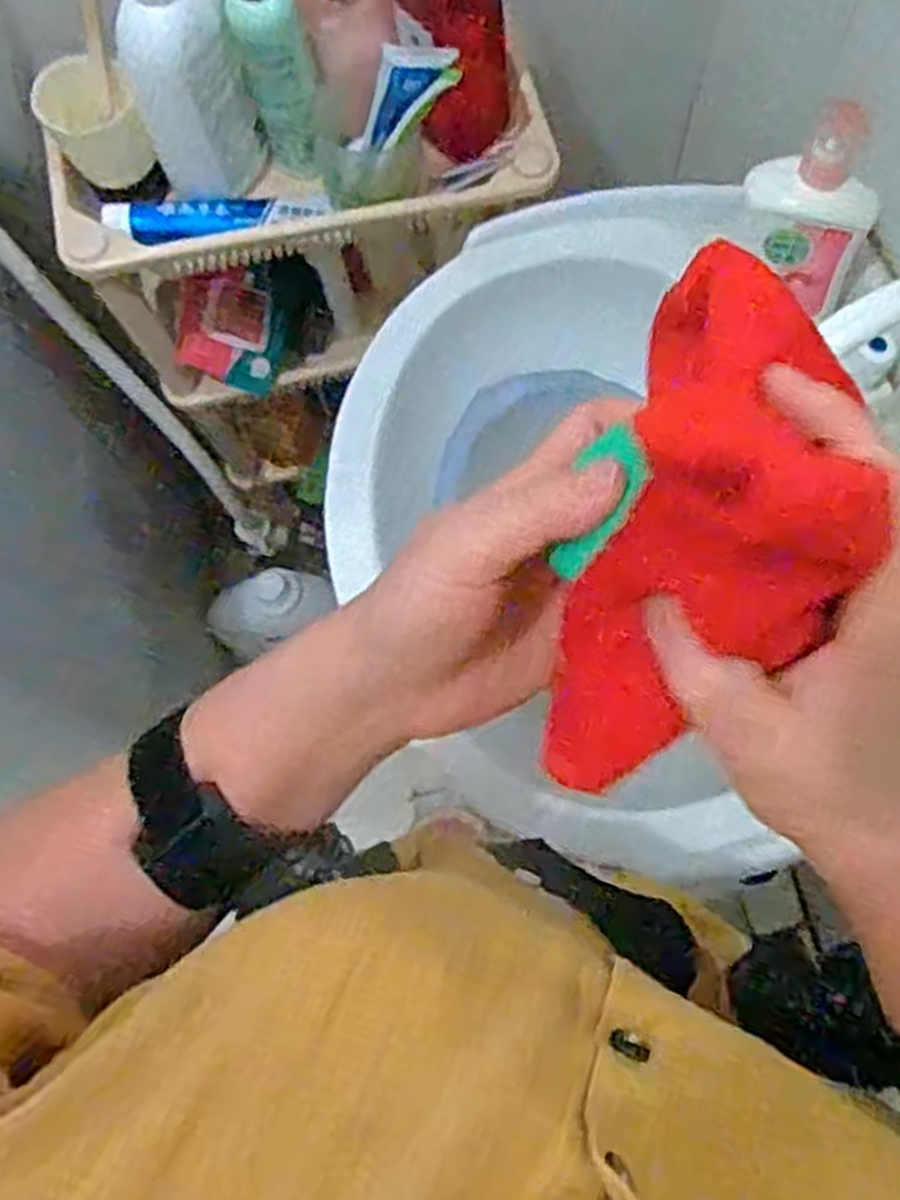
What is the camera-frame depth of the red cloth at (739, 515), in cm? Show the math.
Edges: (802, 305), (554, 783)
Actual span across the view: about 14.3 cm
Span in the image = sqrt((802 - 554)^2 + (783 - 305)^2) = 539 px
Focal length: about 960 px
Distance = focal length * actual span / span in the image = 960 * 14.3 / 539 = 25.5 cm
